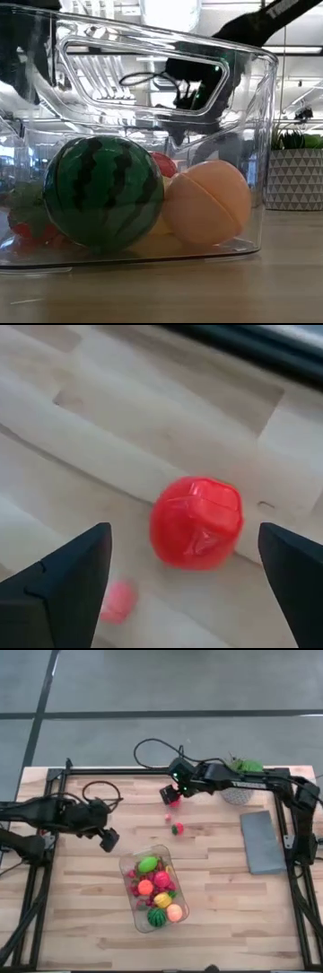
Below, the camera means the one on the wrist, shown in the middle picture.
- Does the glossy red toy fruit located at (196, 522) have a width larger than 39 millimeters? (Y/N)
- Y.
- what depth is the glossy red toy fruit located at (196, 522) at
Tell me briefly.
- The depth is 160 millimeters.
